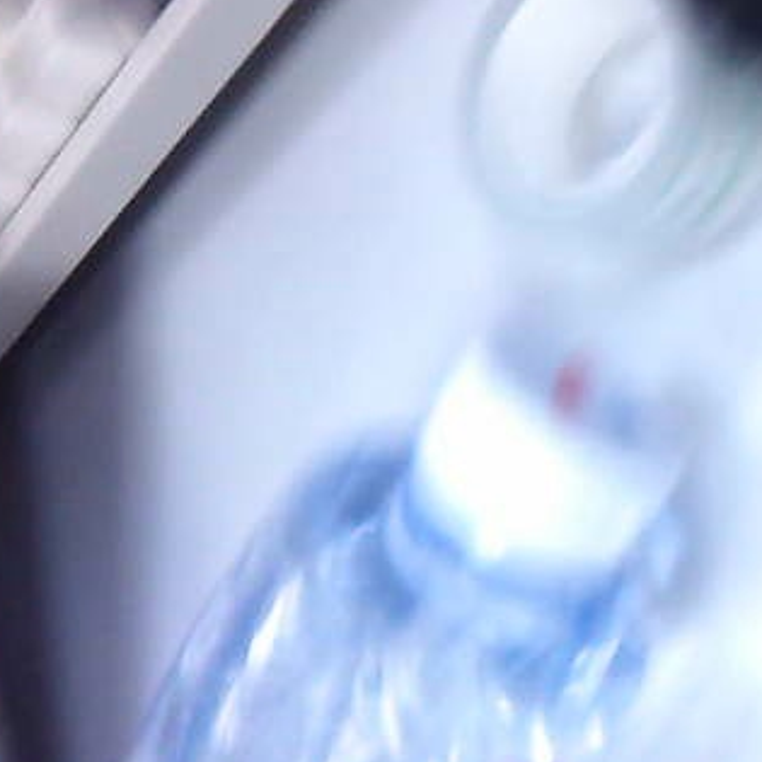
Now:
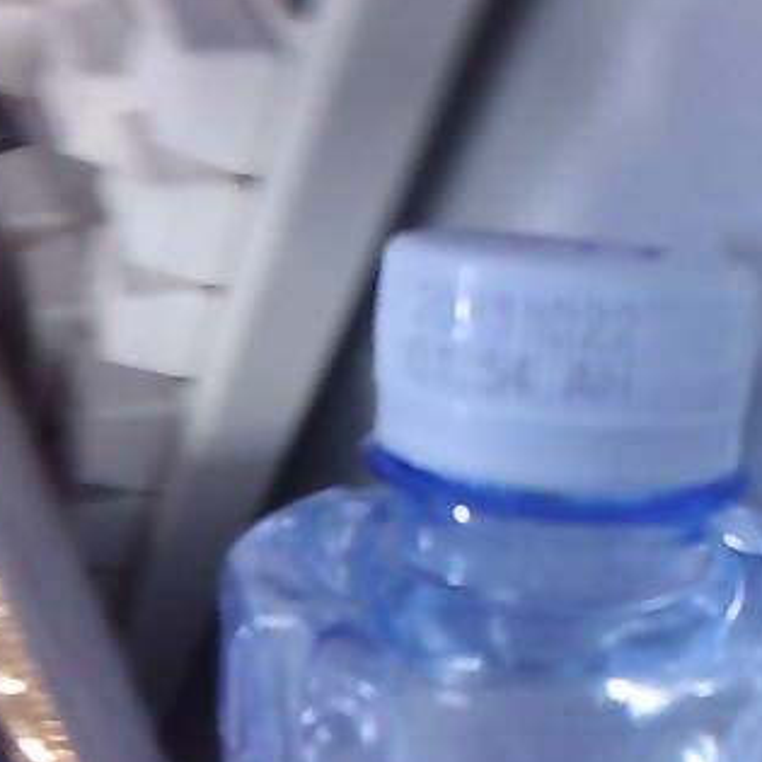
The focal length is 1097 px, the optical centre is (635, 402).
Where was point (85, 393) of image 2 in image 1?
out of view
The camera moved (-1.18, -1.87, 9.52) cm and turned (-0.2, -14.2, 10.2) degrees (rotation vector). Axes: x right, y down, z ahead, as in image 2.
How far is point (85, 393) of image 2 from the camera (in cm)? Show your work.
Match in image 1: out of view, so can't triangulate
Depth by eye ≈ 14.8 cm
